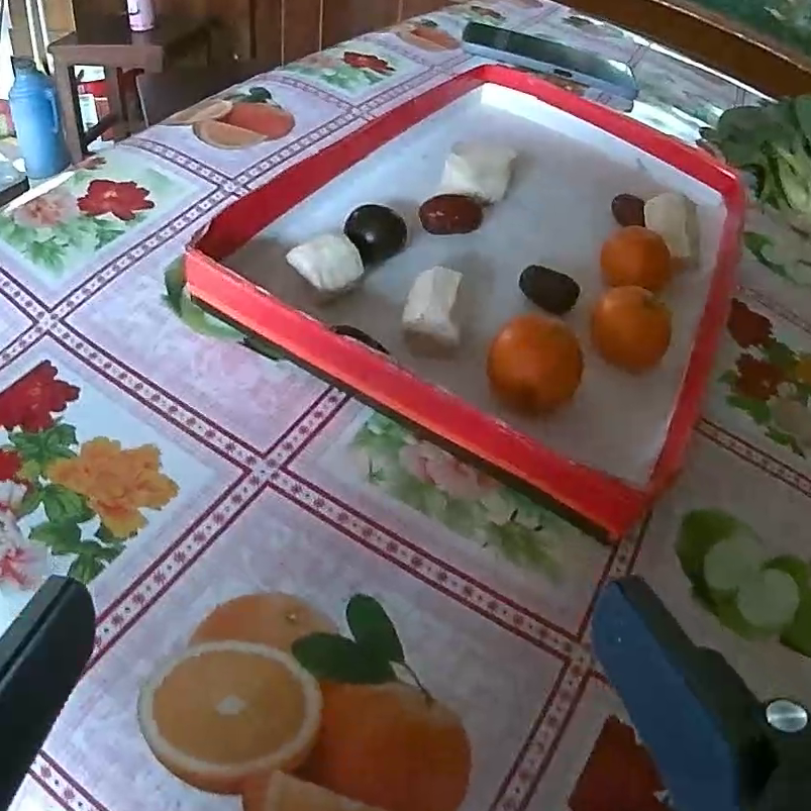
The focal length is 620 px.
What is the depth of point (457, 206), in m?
0.282
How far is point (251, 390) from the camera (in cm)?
22.9
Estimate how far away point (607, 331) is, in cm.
23.8
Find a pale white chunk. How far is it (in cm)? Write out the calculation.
Position in the image: (432, 302)
Edge pixels: (430, 353), (433, 267)
Apparent size = √((433 − 430)² + (353 − 267)²) = 86 px
Actual size ≈ 3.3 cm
Depth = focal length × actual size / apparent size = 620 × 3.3 / 86 = 23.8 cm
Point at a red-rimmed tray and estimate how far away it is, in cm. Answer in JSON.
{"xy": [528, 110], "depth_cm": 38.7}
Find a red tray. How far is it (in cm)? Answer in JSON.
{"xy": [606, 502], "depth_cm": 18.2}
